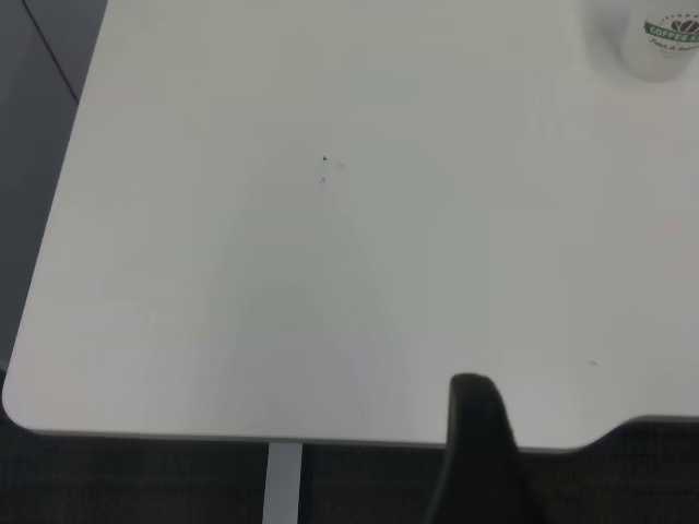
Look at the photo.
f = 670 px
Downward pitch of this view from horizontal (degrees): 64°
